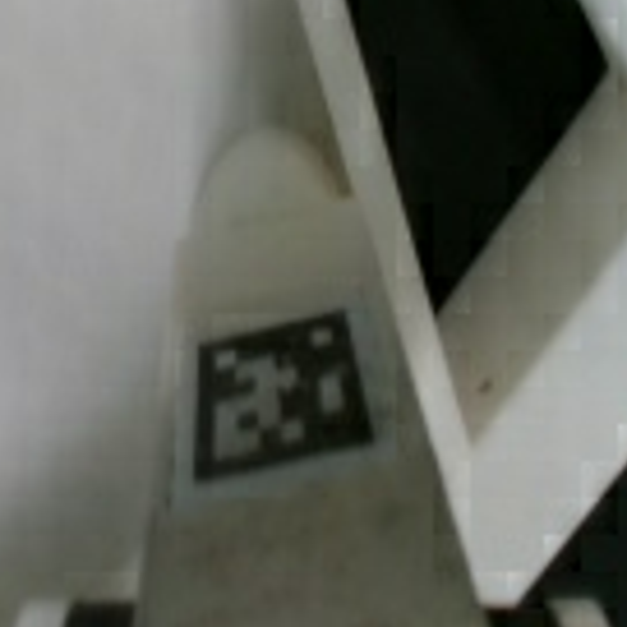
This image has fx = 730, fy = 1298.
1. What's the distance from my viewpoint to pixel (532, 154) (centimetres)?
The distance from the camera to pixel (532, 154) comes out to 14.5 centimetres.
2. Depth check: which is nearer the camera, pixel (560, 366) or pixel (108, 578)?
The nearer to the camera, of pixel (560, 366) and pixel (108, 578), is pixel (560, 366).
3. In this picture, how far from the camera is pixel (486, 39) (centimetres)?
From where the picture was taken, pixel (486, 39) is about 13.9 centimetres away.
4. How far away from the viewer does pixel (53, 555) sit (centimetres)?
Pixel (53, 555) sits 15.9 centimetres from the camera.
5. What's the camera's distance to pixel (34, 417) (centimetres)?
The distance from the camera to pixel (34, 417) is 15.1 centimetres.
